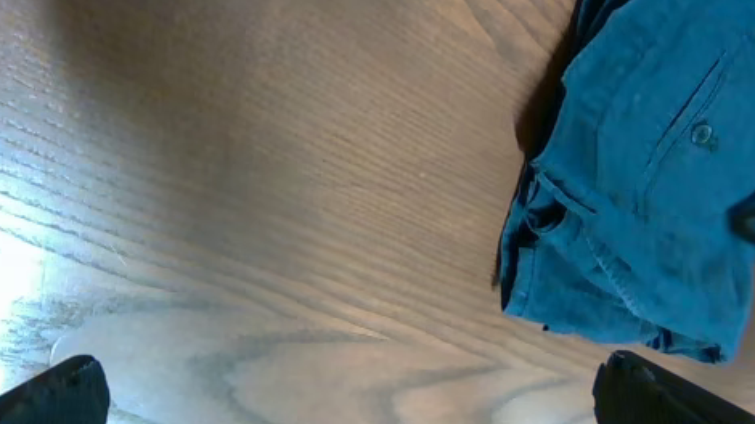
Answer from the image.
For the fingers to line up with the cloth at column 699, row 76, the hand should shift 22.4 centimeters to the right.
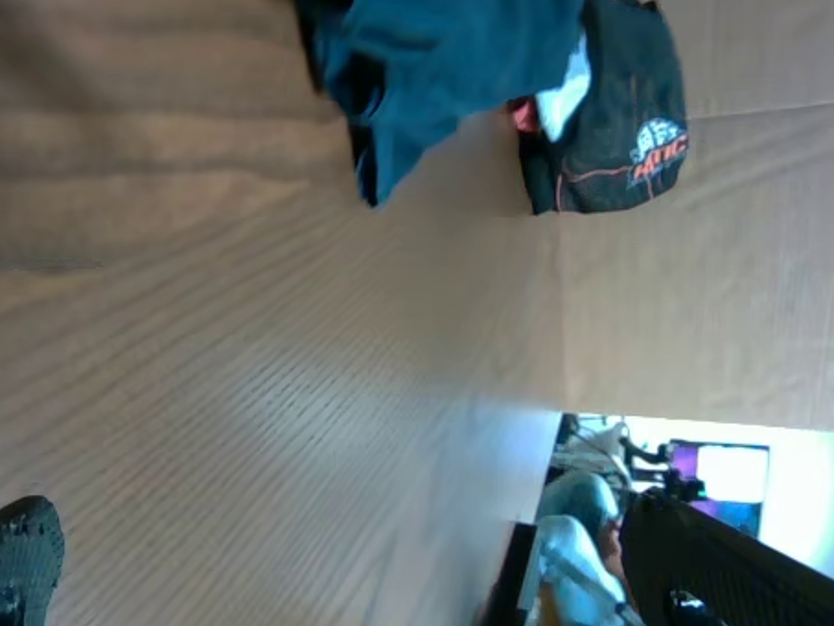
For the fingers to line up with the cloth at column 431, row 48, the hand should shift 3.2 centimeters to the right.
